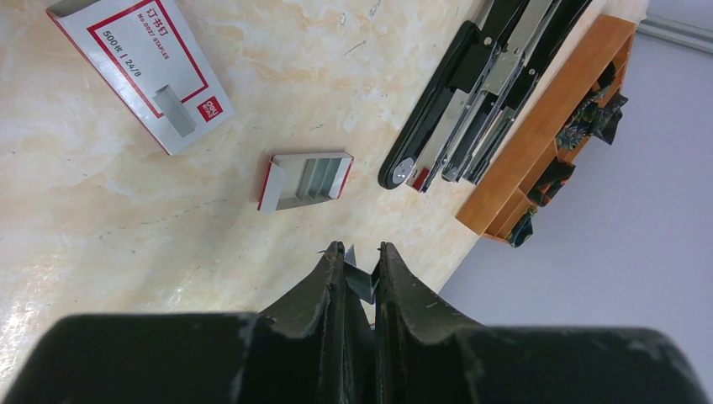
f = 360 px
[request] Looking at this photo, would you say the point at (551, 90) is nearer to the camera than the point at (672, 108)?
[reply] yep
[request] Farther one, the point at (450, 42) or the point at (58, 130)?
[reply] point at (450, 42)
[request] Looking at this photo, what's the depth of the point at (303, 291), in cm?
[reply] 9.2
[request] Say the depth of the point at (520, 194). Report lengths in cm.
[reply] 58.8
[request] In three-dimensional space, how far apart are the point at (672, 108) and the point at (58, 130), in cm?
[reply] 90.1
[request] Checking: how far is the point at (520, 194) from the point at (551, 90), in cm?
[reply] 16.5
